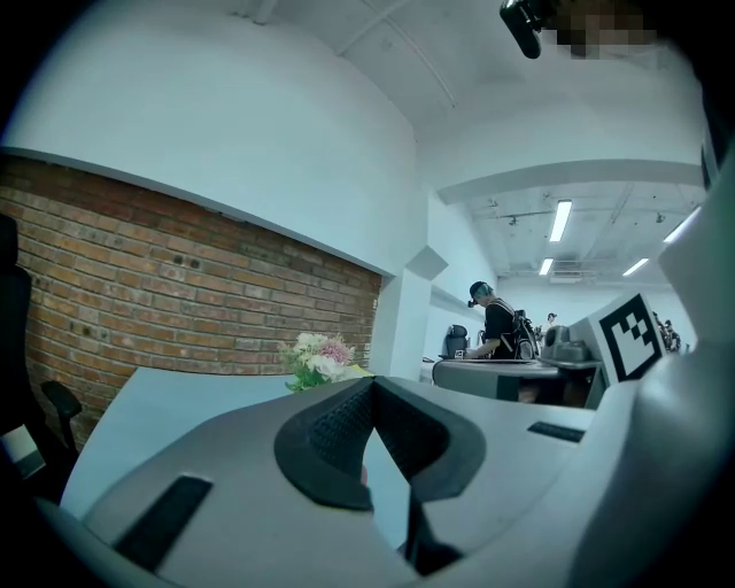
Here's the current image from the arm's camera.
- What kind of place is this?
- an indoor workspace
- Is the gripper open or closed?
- closed, tips together
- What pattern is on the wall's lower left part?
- reddish-brown brickwork
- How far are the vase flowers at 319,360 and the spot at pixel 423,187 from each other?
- 1.35 m.
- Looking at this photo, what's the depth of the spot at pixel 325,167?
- 0.76 m.
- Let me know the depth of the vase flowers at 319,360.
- 0.33 m.
